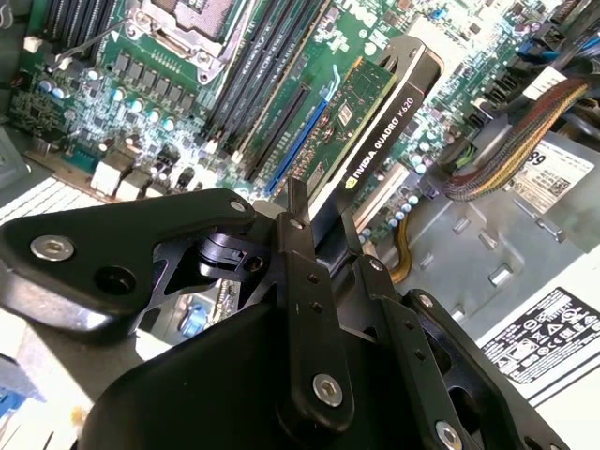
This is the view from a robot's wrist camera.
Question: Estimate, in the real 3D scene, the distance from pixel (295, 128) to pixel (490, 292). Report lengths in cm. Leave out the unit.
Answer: 18.1

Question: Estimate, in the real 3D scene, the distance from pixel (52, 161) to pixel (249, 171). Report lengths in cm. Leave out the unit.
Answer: 15.4

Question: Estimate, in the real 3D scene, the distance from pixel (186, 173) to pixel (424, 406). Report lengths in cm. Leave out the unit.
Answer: 28.0

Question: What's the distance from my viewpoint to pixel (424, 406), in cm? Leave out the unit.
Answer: 6.8

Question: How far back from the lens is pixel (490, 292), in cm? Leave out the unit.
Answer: 22.2

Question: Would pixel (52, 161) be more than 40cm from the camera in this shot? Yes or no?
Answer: No

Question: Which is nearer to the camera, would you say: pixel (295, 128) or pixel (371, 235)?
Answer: pixel (295, 128)

